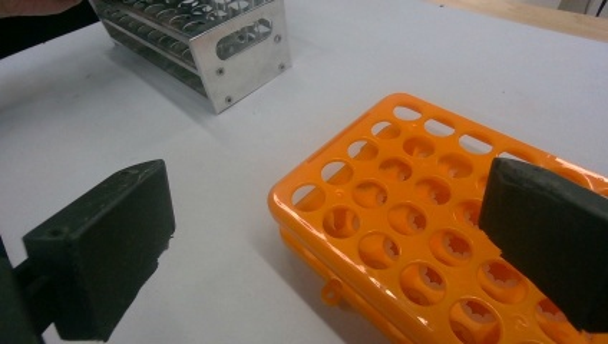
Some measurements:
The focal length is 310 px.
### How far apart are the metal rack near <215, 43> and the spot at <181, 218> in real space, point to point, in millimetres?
~146 millimetres

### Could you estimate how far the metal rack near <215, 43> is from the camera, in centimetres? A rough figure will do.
~26 centimetres

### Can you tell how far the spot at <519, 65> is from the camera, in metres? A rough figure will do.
~0.29 metres

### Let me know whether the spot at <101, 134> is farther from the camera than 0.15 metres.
Yes

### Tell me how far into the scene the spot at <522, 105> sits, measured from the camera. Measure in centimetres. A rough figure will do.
~26 centimetres

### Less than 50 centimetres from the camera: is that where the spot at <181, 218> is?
Yes

